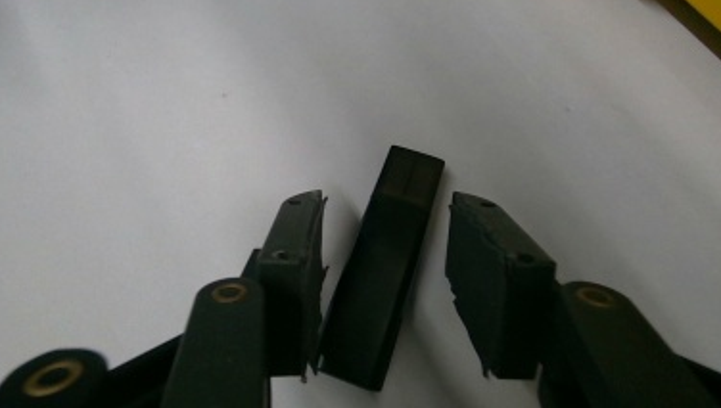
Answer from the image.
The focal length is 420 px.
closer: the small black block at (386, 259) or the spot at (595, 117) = The small black block at (386, 259).
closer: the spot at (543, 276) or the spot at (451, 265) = The spot at (543, 276).
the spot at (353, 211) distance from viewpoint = 118 millimeters.
